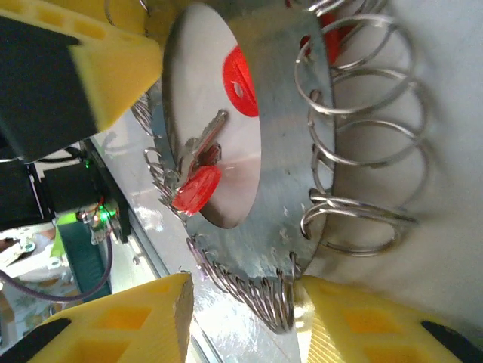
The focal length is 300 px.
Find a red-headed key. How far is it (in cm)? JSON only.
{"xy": [198, 187], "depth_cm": 12.6}
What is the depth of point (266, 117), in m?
0.085
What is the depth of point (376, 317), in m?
0.070
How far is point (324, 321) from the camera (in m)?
0.064
